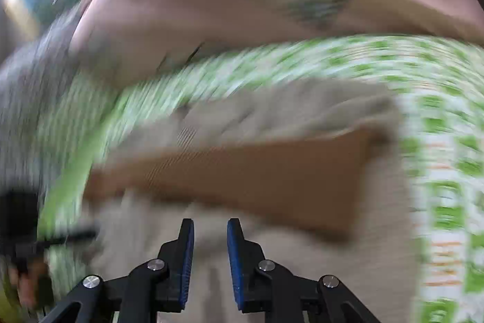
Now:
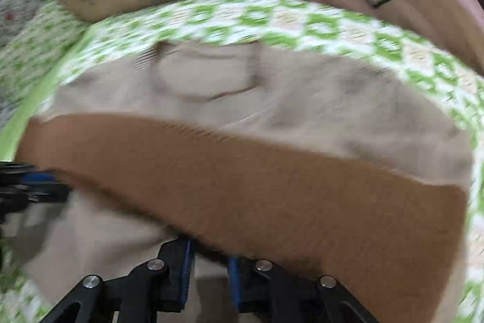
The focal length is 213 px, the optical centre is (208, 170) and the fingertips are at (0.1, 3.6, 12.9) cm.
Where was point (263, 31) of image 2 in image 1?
[252, 76]
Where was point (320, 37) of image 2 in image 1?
[288, 69]
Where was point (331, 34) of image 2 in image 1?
[296, 64]
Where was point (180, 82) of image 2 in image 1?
[204, 124]
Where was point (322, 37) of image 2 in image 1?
[290, 68]
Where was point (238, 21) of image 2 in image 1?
[236, 72]
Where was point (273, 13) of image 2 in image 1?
[257, 60]
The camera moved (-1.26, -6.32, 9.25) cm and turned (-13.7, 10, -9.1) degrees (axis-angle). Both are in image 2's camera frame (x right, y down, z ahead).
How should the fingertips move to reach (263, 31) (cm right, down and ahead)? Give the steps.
Match in image 1: (252, 76)
Lens distortion: too large to triangulate
Estimated depth ~ 19.6 cm
Right of the camera ~ 6.2 cm
Down from the camera ~ -15.5 cm
Offset = (right, down, depth) - fingertips = (6.2, -15.5, 19.6) - (0.1, 3.6, 12.9) = (6.1, -19.1, 6.7) cm
Between the fingers? no
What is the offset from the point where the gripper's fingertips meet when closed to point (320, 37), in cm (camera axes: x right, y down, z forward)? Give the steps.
Match in image 1: (288, 69)
Lens distortion: too large to triangulate
Estimated depth ~ 17.0 cm
Right of the camera ~ 11.9 cm
Down from the camera ~ -14.1 cm
Offset = (right, down, depth) - fingertips = (11.9, -14.1, 17.0) - (0.1, 3.6, 12.9) = (11.8, -17.7, 4.1) cm
Between the fingers? no
